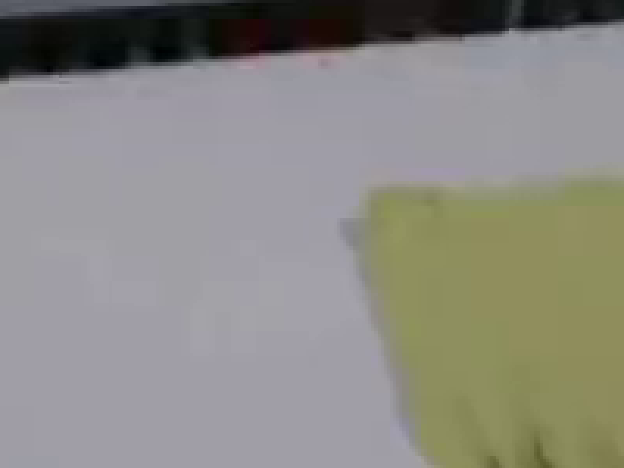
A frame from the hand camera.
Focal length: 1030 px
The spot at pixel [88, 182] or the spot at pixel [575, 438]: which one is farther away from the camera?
the spot at pixel [88, 182]
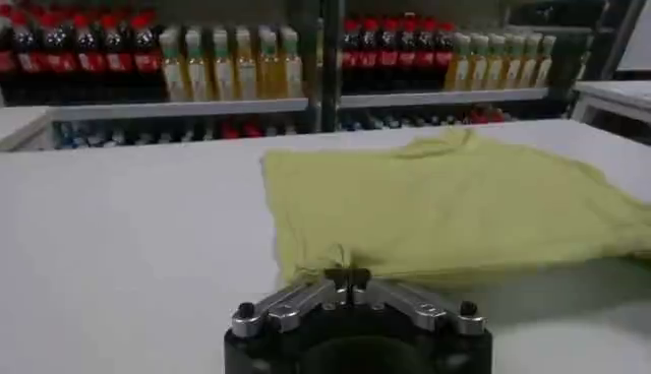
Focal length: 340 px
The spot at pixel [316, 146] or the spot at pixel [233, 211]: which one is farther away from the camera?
the spot at pixel [316, 146]
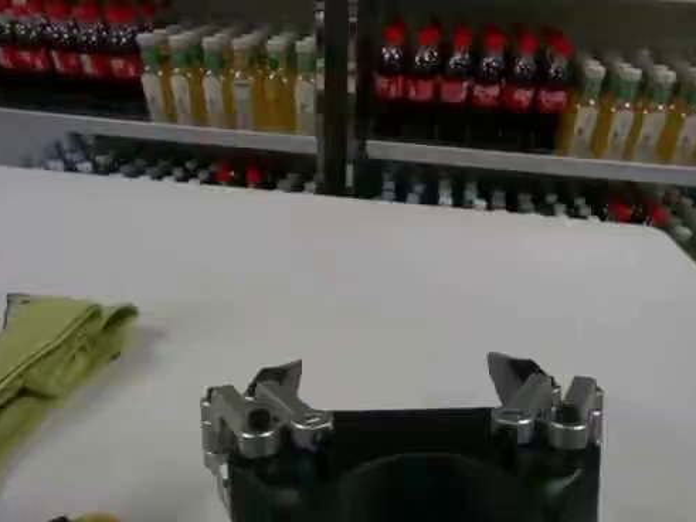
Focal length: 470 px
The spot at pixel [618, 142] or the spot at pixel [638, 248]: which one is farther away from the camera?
the spot at pixel [618, 142]
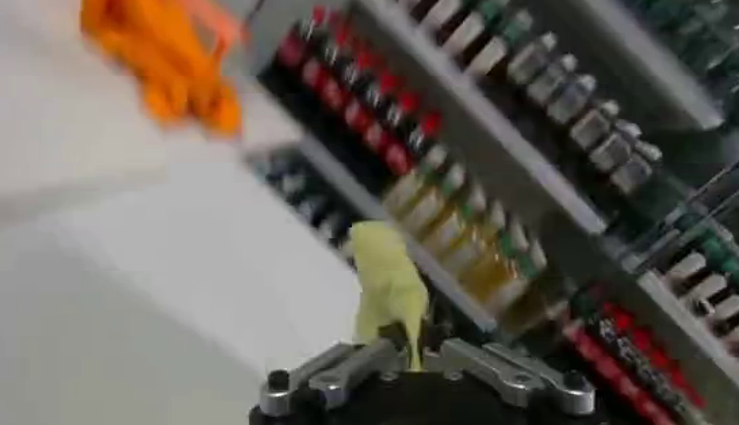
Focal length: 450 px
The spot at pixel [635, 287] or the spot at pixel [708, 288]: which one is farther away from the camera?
the spot at pixel [635, 287]
